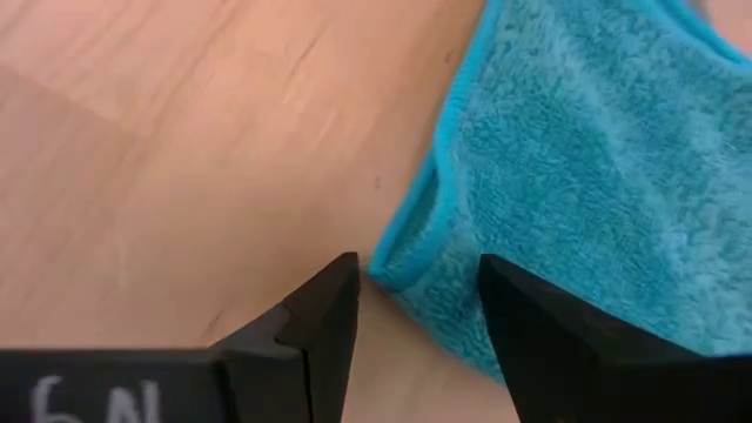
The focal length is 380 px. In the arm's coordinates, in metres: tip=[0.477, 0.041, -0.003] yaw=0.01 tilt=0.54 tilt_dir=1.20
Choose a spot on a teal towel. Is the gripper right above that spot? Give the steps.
Teal towel: at (585, 175)
Spot straight below the gripper: (413, 277)
Offset right in the image ≈ 0.058 m
Offset up in the image ≈ 0.032 m
Image right, in the arm's axes = (cos(yaw), sin(yaw)) = (cos(0.01), sin(0.01)) = (1.000, 0.010)
Image up, in the arm's axes = (-sin(yaw), cos(yaw)) = (-0.010, 1.000)
Move = offset right · image right + offset up · image up = 0.058 · (1.000, 0.010) + 0.032 · (-0.010, 1.000) = (0.058, 0.033) m
New position = tip + move = (0.477, 0.041) + (0.058, 0.033) = (0.535, 0.074) m
Length of the move = √(0.058² + 0.033²) = 0.067 m
Lined up (within 0.02 m)? 0.067 ≥ 0.02, so no
